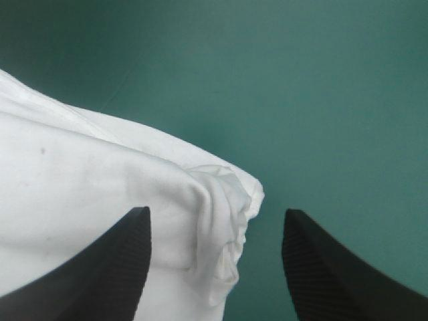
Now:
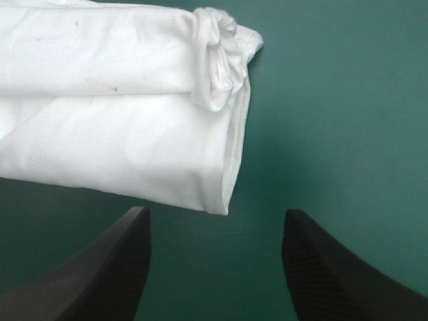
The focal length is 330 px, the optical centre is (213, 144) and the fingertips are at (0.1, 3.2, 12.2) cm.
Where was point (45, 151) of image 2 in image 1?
out of view
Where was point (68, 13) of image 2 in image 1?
[33, 132]
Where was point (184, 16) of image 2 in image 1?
[193, 187]
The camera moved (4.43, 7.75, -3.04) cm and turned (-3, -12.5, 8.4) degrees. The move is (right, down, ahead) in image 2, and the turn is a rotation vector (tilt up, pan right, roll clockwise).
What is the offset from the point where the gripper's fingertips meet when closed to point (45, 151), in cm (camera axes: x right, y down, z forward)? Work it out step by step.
Same point in image 1: out of view, so can't triangulate
Depth: about 20.8 cm
Right of the camera = (x - centre x) * depth / focal length = (45 - 213) * 20.8 / 330 = -10.6 cm
Down from the camera = (y - centre y) * depth / focal length = (151 - 144) * 20.8 / 330 = 0.4 cm
Offset = (right, down, depth) - fingertips = (-10.6, 0.4, 20.8) - (0.1, 3.2, 12.2) = (-10.7, -2.8, 8.6) cm
Would the fingertips close on that exact spot? no
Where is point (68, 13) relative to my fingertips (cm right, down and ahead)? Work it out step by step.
Same point in image 1: (33, 132)
Lens distortion: small
With the camera's turn undone = (33, 132) rotated by (3, 12.5, -8.4) degrees = (116, 136)
Parallax in y = 136 - 13 = 123 px
Pixels from centre = 136 - 144 = -8 px
Depth = (focal length * move down - pixels from centre * move ahead) / parallax = (330 * 7.75 - (-8) * (-3.04)) / 123 = (2557.5 - 24.32) / 123 = 2533.18 / 123 = 20.6 cm
Right of the camera: about -9.0 cm
Down from the camera: about -8.1 cm
Offset = (right, down, depth) - fingertips = (-9.0, -8.1, 20.6) - (0.1, 3.2, 12.2) = (-9.1, -11.3, 8.4) cm
Would the fingertips close on that exact spot? no
